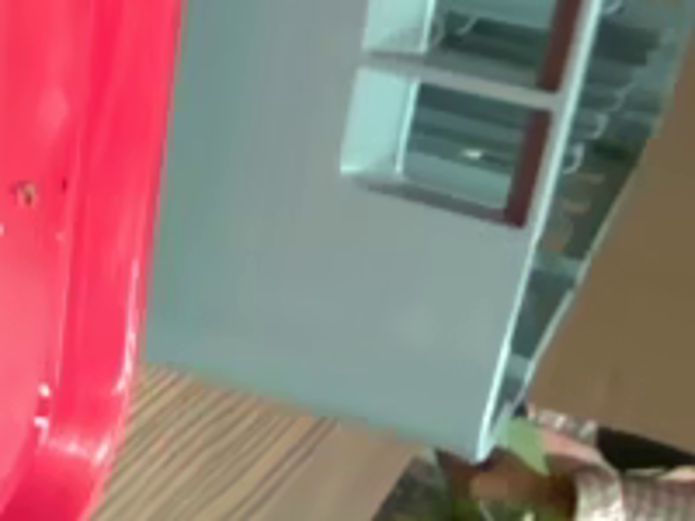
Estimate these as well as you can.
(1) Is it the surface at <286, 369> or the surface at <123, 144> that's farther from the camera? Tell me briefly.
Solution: The surface at <286, 369> is the farther one.
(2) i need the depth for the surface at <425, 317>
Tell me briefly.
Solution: About 275 mm from the camera.
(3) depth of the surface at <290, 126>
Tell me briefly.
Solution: It's 269 mm away.
